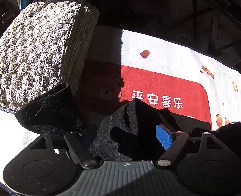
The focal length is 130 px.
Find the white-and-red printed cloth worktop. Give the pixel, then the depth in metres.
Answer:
[168,63], 0.332 metres

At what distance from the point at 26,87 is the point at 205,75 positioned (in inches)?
18.41

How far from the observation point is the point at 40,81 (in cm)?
17.0

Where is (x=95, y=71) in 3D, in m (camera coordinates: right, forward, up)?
(-0.056, 0.280, 0.059)

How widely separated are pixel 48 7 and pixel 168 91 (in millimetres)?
399

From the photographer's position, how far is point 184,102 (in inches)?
11.43

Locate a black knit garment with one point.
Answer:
(134,119)

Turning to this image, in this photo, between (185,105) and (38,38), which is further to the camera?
(185,105)

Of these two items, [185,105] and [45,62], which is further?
[185,105]

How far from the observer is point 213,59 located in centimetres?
39.7

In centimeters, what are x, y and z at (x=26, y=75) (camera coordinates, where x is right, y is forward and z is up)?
(-15.3, 16.3, 3.6)

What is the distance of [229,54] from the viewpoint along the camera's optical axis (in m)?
0.41

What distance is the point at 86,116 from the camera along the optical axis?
9.35 inches

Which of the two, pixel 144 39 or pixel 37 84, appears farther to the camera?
pixel 144 39

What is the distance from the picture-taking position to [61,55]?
7.69 inches

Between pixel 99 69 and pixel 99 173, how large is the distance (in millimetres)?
255

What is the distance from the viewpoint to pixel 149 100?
27.5 centimetres

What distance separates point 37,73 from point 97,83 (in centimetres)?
12.9

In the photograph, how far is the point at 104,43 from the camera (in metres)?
0.32

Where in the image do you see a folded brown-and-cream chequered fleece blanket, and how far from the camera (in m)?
(37, 51), 0.184 m
